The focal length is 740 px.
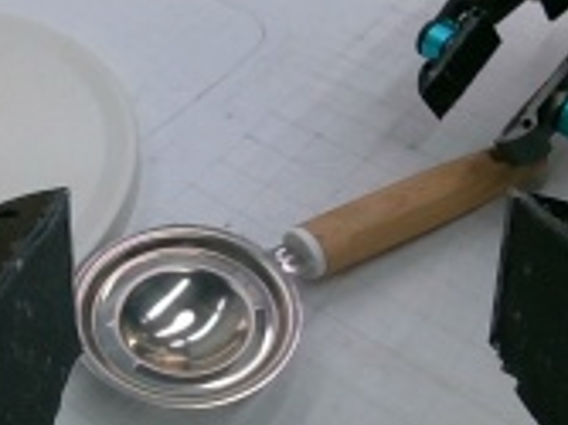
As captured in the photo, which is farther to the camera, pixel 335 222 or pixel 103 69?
pixel 103 69

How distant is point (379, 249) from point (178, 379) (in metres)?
0.09

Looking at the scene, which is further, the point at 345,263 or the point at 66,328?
the point at 345,263

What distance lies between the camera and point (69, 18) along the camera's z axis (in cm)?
36.5

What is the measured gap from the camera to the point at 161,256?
9.76 inches

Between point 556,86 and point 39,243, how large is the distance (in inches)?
9.05

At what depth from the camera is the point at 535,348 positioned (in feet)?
0.32

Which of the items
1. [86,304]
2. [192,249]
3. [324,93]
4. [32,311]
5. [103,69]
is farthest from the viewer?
[324,93]

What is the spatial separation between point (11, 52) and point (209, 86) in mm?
90

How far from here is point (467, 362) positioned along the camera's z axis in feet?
0.81

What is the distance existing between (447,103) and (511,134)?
0.087 feet

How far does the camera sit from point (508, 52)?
381 mm

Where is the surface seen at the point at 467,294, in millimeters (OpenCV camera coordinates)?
(64, 29, 269)

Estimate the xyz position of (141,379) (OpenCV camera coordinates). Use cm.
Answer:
(-4.2, 4.9, 21.2)

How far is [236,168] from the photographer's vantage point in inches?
11.83

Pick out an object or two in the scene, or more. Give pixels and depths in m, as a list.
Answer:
- bowl (181, 314): 0.233 m

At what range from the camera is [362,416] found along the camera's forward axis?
22.9 centimetres

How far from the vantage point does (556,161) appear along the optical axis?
0.33 meters
